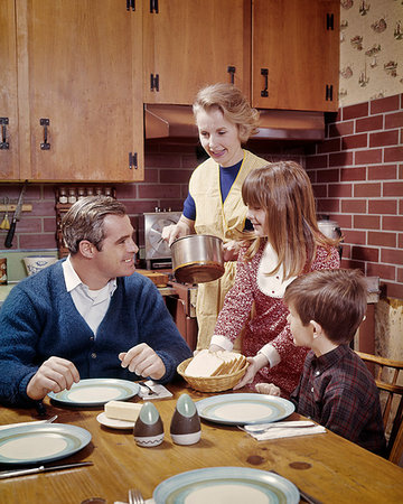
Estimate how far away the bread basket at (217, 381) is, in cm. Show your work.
Edge pixels: (176, 369), (241, 379)
Real size ≈ 16.6 cm
Apparent size = √((241 - 176)² + (379 - 369)²) = 66 px
Focal length ≈ 580 px
Depth = focal length × real size / apparent size = 580 × 16.6 / 66 = 145.9 cm
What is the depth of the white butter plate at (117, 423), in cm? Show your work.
Edge pixels: (96, 416), (133, 428)
Real size ≈ 8.5 cm
Apparent size = √((133 - 96)² + (428 - 416)²) = 39 px
Depth = focal length × real size / apparent size = 580 × 8.5 / 39 = 126.4 cm
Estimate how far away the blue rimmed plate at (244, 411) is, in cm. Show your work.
Edge pixels: (197, 408), (294, 408)
Real size ≈ 23.2 cm
Apparent size = 294 - 197 = 97 px
Depth = focal length × real size / apparent size = 580 × 23.2 / 97 = 138.7 cm
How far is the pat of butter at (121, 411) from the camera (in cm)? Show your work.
Edge pixels: (104, 408), (139, 412)
Real size ≈ 7.9 cm
Apparent size = √((139 - 104)² + (412 - 408)²) = 35 px
Depth = focal length × real size / apparent size = 580 × 7.9 / 35 = 130.9 cm
